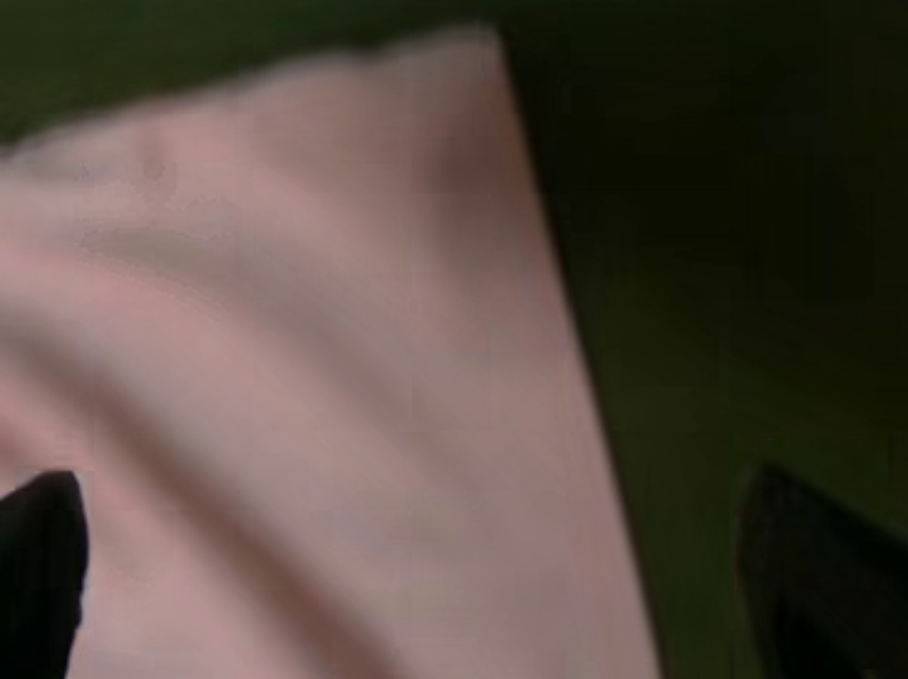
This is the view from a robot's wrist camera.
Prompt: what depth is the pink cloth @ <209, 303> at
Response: 202 mm

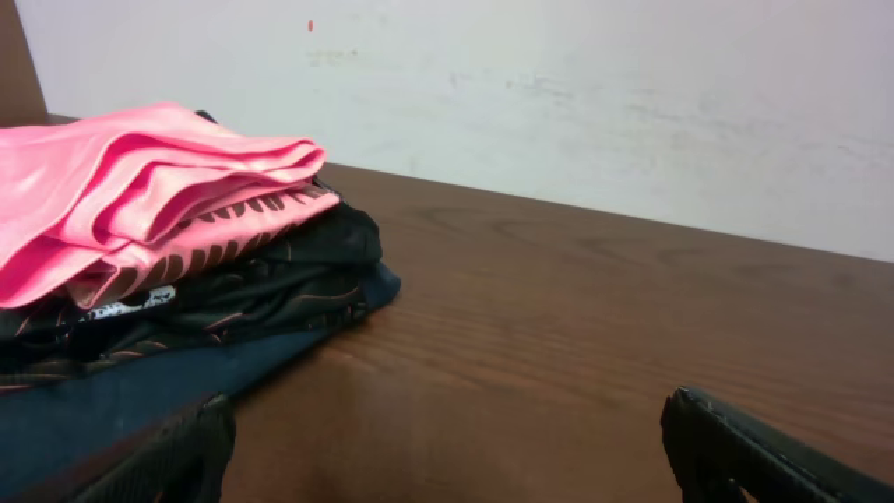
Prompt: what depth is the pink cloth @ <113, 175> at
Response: 200 mm

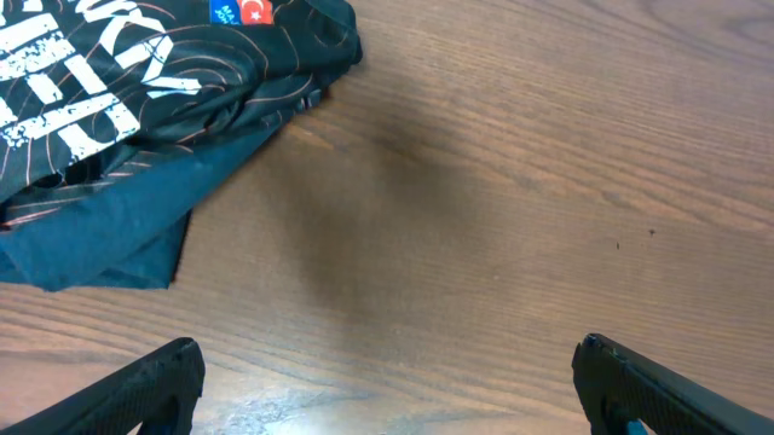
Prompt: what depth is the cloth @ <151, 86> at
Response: 219 mm

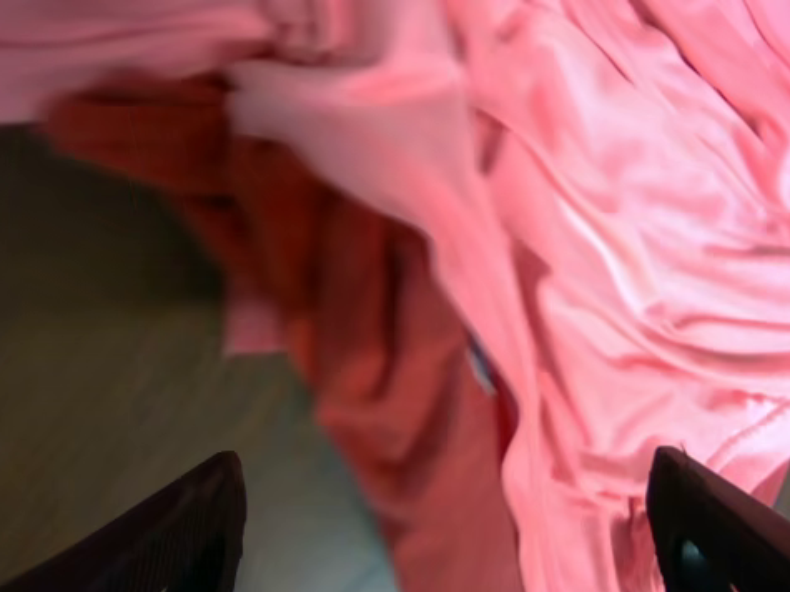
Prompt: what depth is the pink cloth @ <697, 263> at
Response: 220 mm

